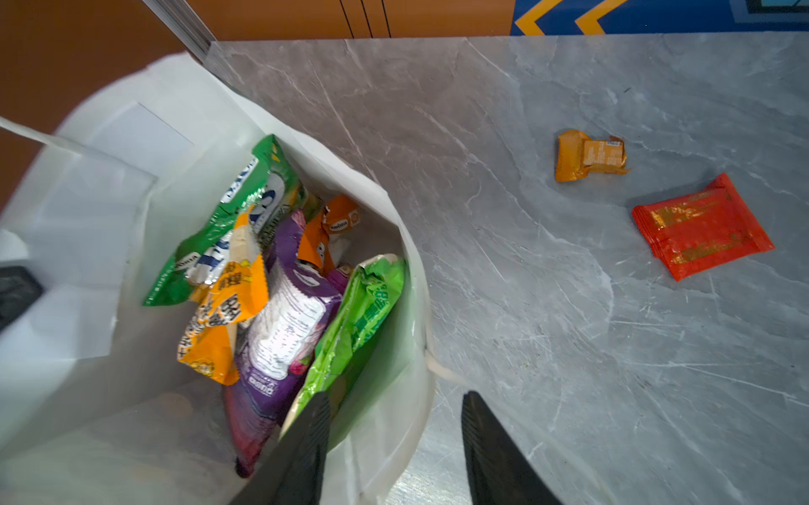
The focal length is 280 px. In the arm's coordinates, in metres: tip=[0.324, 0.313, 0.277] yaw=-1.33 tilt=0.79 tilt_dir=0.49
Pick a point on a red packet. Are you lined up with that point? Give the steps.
Red packet: at (700, 230)
Going straight down, the gripper lands at: (444, 355)
Gap right in the image ≈ 0.276 m
Gap up in the image ≈ 0.119 m
Image right, in the arm's axes = (cos(yaw), sin(yaw)) = (cos(-1.33), sin(-1.33)) = (0.238, -0.971)
Image up, in the arm's axes = (-sin(yaw), cos(yaw)) = (0.971, 0.238)
Move = gap right × image right + gap up × image up = 0.276 × (0.238, -0.971) + 0.119 × (0.971, 0.238) = (0.181, -0.240) m
Target = tip + move = (0.324, 0.313) + (0.181, -0.240) = (0.505, 0.073) m
Length of the move = √(0.181² + (-0.240)²) = 0.301 m
Lined up (within 0.02 m)? 0.301 ≥ 0.02, so no
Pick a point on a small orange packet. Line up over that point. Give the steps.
Small orange packet: at (585, 155)
Going straight down, the gripper lands at: (444, 355)
Gap right in the image ≈ 0.184 m
Gap up in the image ≈ 0.218 m
Image right, in the arm's axes = (cos(yaw), sin(yaw)) = (cos(-1.33), sin(-1.33)) = (0.238, -0.971)
Image up, in the arm's axes = (-sin(yaw), cos(yaw)) = (0.971, 0.238)
Move = gap right × image right + gap up × image up = 0.184 × (0.238, -0.971) + 0.218 × (0.971, 0.238) = (0.255, -0.127) m
Target = tip + move = (0.324, 0.313) + (0.255, -0.127) = (0.579, 0.186) m
Length of the move = √(0.255² + (-0.127)²) = 0.285 m
Lined up before moving (within 0.02 m)? 0.285 ≥ 0.02, so no
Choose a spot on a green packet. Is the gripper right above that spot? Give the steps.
Green packet: at (265, 186)
Going straight down, the gripper lands at: (444, 355)
Gap right in the image ≈ -0.104 m
Gap up in the image ≈ 0.115 m
Image right, in the arm's axes = (cos(yaw), sin(yaw)) = (cos(-1.33), sin(-1.33)) = (0.238, -0.971)
Image up, in the arm's axes = (-sin(yaw), cos(yaw)) = (0.971, 0.238)
Move = gap right × image right + gap up × image up = -0.104 × (0.238, -0.971) + 0.115 × (0.971, 0.238) = (0.087, 0.128) m
Target = tip + move = (0.324, 0.313) + (0.087, 0.128) = (0.411, 0.441) m
Length of the move = √(0.087² + 0.128²) = 0.155 m
Lined up (within 0.02 m)? 0.155 ≥ 0.02, so no
